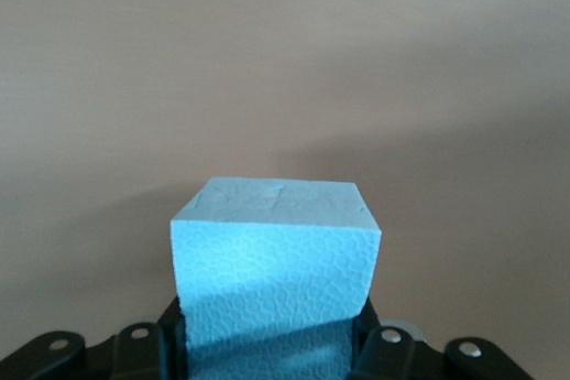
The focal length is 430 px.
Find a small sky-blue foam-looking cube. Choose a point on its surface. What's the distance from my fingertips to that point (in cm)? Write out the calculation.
Where the fingertips would meet: pixel (275, 313), depth ≈ 16.4 cm
Small sky-blue foam-looking cube: pixel (275, 254), depth ≈ 11.2 cm
Forward = object depth − fingertip depth = 11.2 − 16.4 = -5.2 cm
Right of the fingertips ≈ 0.3 cm
Down from the fingertips ≈ -3.5 cm
Total distance = √(forward² + right² + down²) = √((-5.2)² + 0.3² + (-3.5)²) = 6.3 cm
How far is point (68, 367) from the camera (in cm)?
10.4
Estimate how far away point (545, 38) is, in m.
0.263
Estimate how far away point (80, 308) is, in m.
0.245
